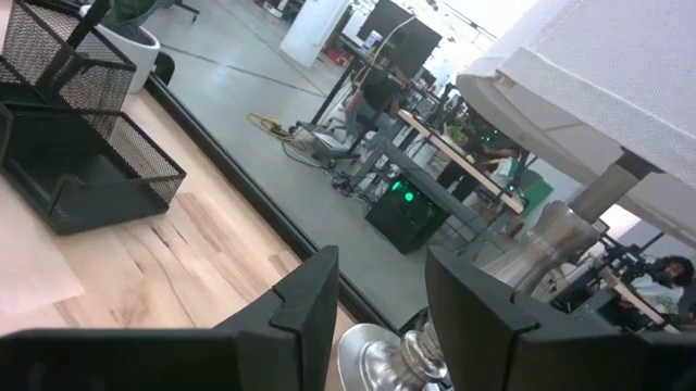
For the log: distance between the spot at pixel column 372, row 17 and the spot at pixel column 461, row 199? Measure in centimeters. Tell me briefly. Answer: Somewhere around 182 centimeters.
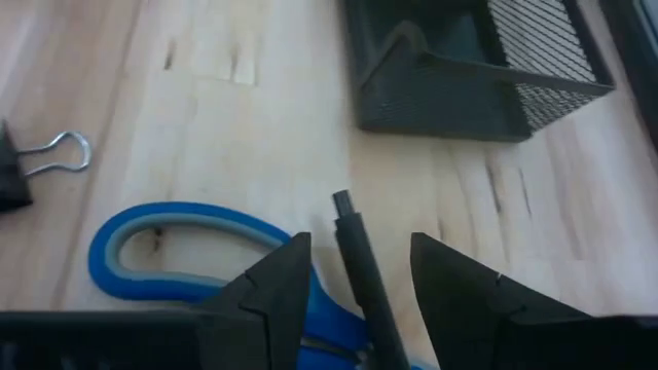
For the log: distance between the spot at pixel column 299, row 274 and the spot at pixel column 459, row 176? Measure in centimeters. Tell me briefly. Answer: Somewhere around 11 centimeters.
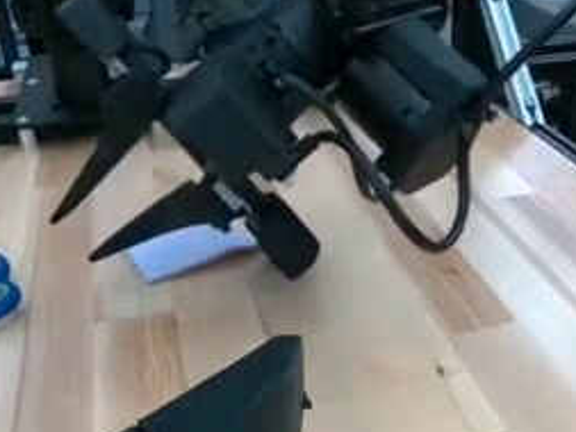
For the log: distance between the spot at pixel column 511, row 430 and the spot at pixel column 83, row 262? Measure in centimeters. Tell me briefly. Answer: Somewhere around 29 centimeters.
